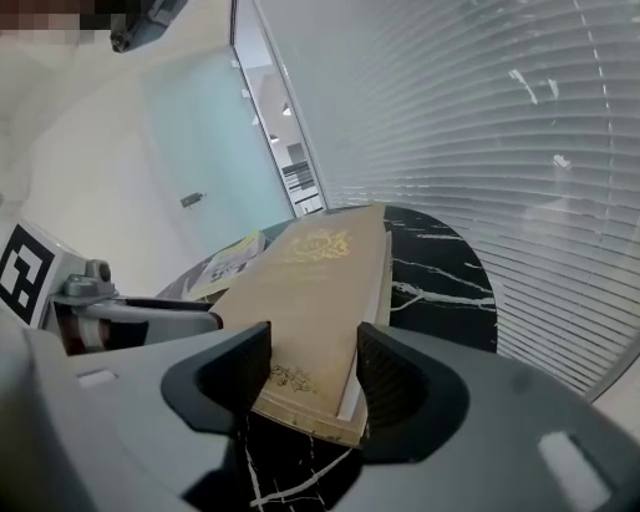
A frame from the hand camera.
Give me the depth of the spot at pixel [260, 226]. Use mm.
Around 1716 mm.
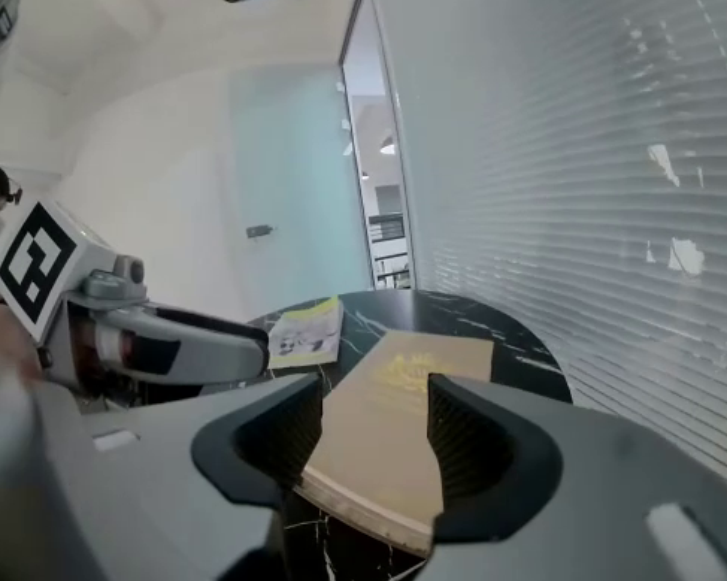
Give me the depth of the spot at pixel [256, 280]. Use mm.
Around 1683 mm.
